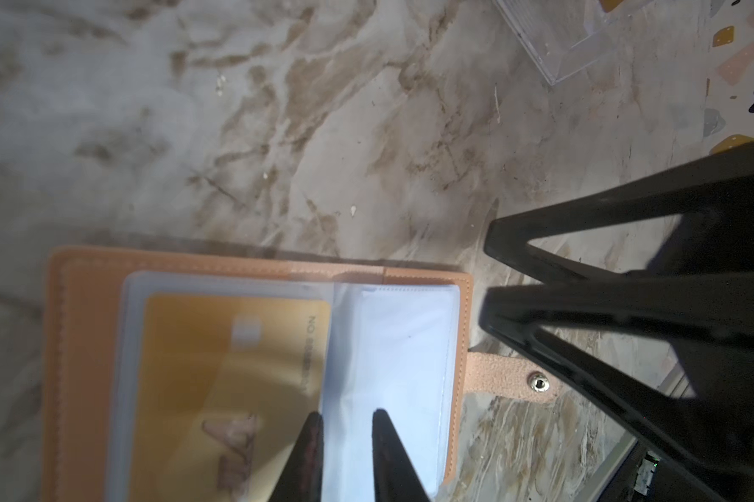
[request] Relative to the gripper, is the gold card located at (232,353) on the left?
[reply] Yes.
